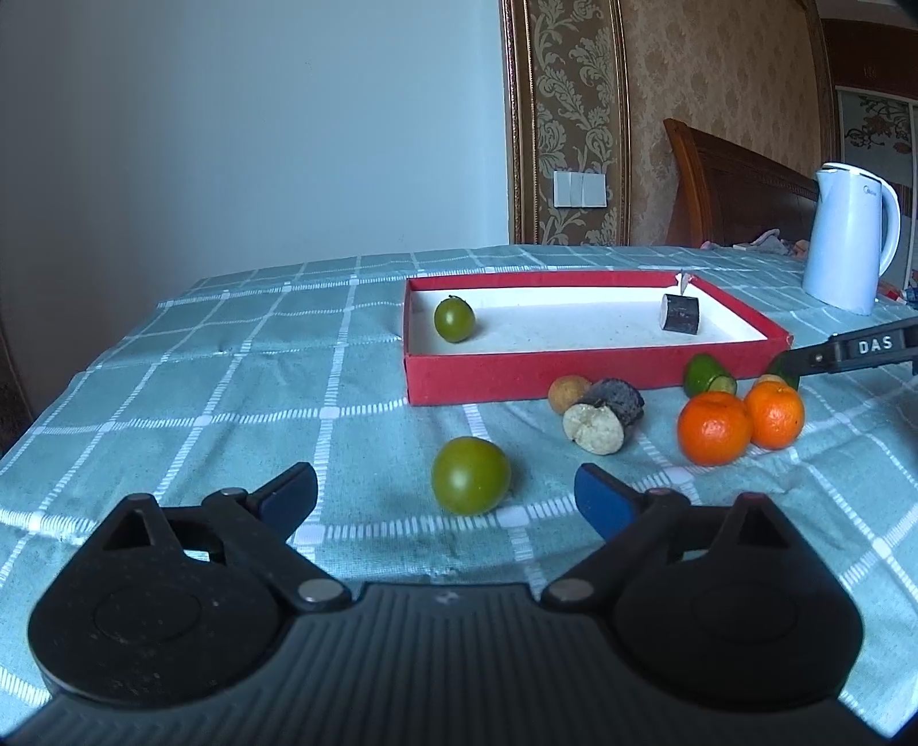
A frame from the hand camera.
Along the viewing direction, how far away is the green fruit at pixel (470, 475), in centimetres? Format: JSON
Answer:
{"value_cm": 16.8}
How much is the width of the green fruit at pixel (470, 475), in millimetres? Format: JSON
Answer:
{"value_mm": 32}
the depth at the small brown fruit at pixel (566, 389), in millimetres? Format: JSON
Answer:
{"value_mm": 237}
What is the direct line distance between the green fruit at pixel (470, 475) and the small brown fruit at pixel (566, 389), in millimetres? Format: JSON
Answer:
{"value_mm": 95}
